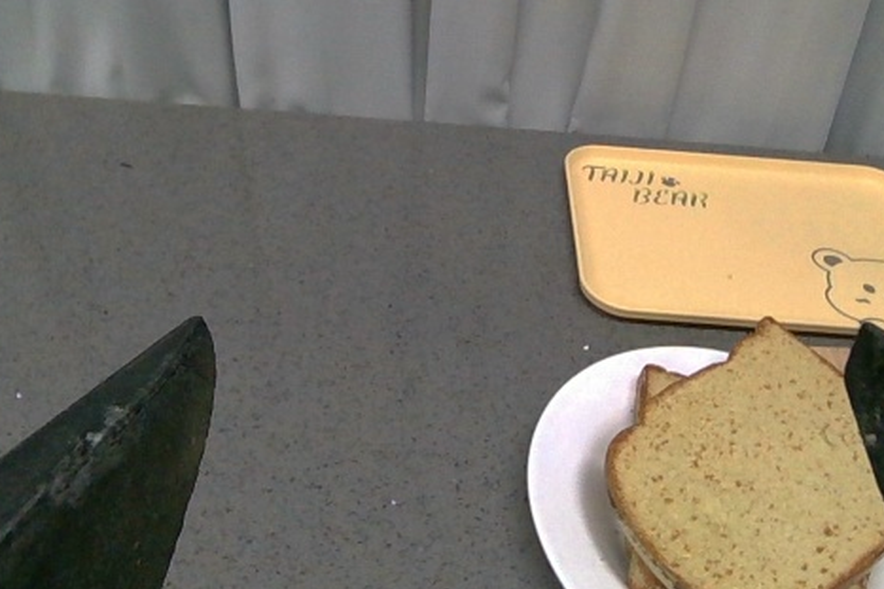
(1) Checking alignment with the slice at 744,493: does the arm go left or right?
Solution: right
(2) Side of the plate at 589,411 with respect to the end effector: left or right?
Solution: right
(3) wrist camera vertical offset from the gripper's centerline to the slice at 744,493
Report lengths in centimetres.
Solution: down by 21.2 cm
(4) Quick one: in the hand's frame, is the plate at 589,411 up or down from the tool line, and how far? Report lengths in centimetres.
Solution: down by 23.9 cm
